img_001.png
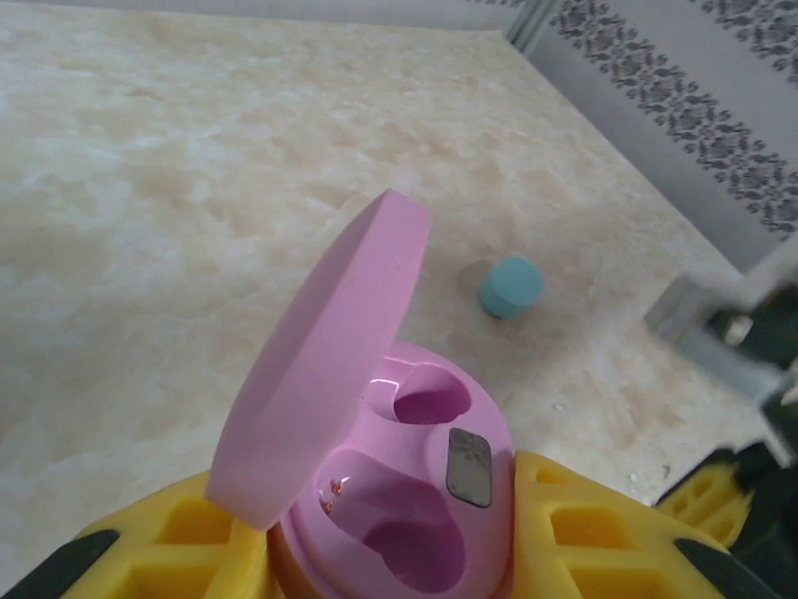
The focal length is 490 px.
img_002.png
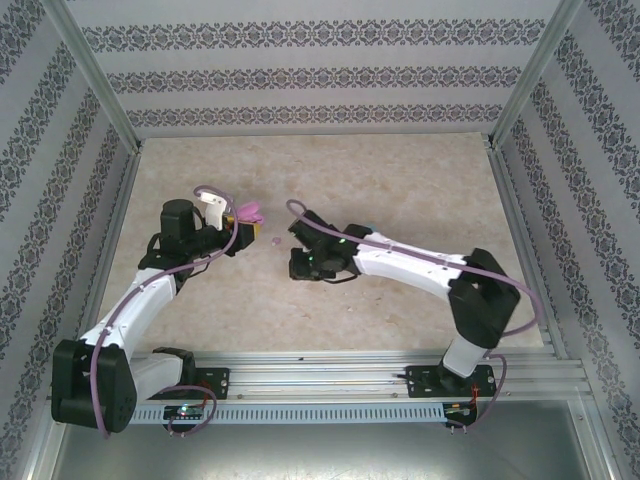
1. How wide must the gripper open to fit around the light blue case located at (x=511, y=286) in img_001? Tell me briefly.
About 4.1cm across.
